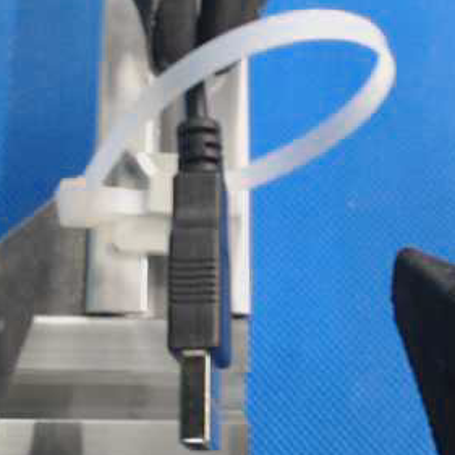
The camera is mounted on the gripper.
1. how long is the black plug @ (199, 243) actually, not in the image
Looks like 55 millimetres.
